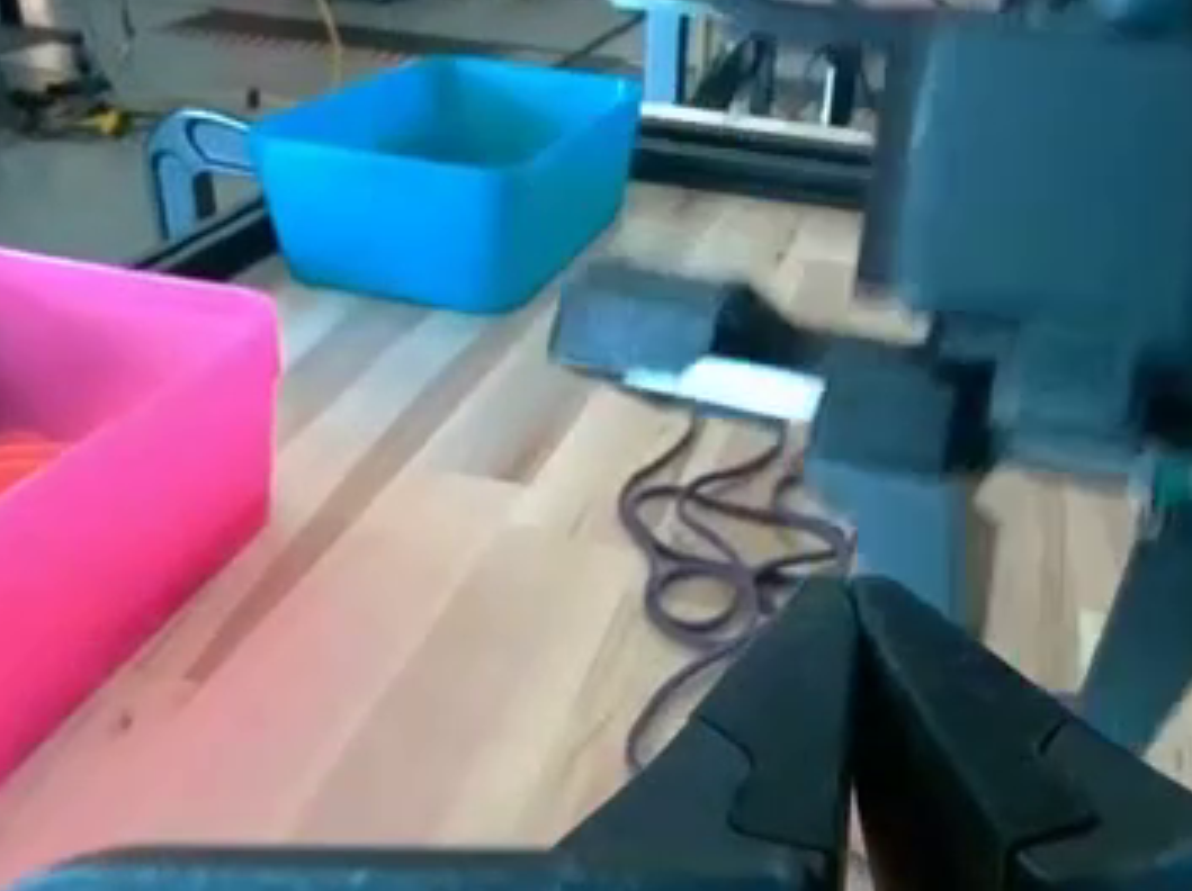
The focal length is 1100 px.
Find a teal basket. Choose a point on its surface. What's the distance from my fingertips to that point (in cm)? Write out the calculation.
Where the fingertips would meet: at (858, 633), depth ≈ 11.0 cm
Teal basket: at (447, 173), depth ≈ 43.3 cm
Ahead = object depth - fingertip depth = 43.3 - 11.0 = 32.3 cm
Right of the fingertips ≈ -13.3 cm
Down from the fingertips ≈ -12.6 cm
Distance = sqrt(ahead^2 + right^2 + down^2) = sqrt(32.3^2 + (-13.3)^2 + (-12.6)^2) = 37.1 cm
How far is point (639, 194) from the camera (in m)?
0.629
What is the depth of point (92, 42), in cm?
393.2
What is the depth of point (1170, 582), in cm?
16.1
